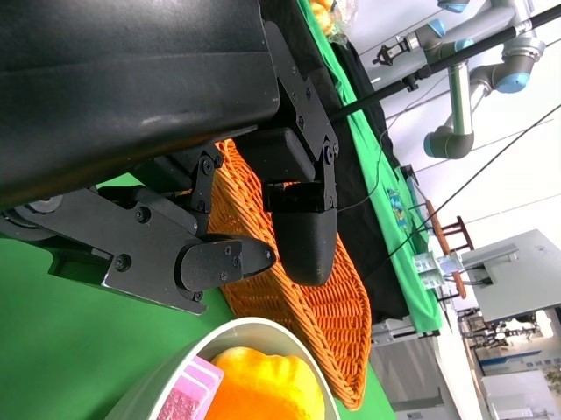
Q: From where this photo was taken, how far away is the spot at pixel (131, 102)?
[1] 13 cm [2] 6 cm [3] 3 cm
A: 2
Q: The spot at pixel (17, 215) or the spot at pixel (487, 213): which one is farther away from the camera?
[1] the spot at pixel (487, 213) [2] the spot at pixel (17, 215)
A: 1
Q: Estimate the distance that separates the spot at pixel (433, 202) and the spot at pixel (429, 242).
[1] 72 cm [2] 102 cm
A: 1
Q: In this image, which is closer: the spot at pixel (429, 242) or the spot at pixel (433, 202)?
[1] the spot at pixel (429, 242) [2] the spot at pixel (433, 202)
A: 1
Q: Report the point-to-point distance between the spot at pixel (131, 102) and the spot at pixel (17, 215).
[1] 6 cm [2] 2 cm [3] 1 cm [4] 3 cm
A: 4
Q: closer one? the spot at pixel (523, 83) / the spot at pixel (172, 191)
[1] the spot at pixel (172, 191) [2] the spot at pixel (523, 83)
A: 1
